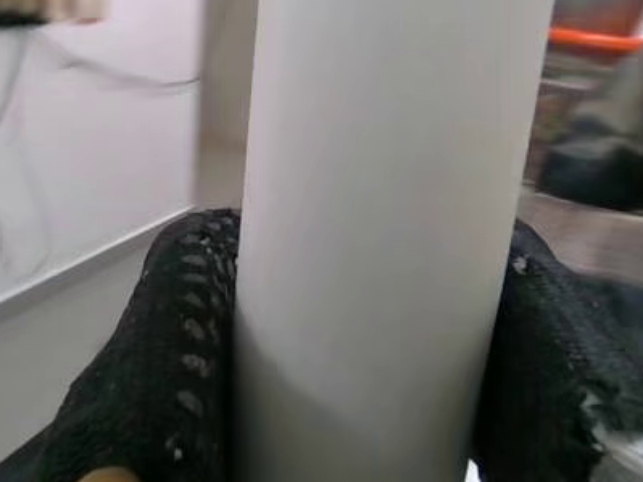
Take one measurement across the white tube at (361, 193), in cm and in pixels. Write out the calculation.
True size ≈ 2.8 cm
Edges: (247, 184), (514, 206)
Size in pixels = √((514 − 247)² + (206 − 184)²) = 268 px
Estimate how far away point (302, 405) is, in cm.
6.8
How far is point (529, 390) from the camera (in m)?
0.07
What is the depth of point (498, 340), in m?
0.07
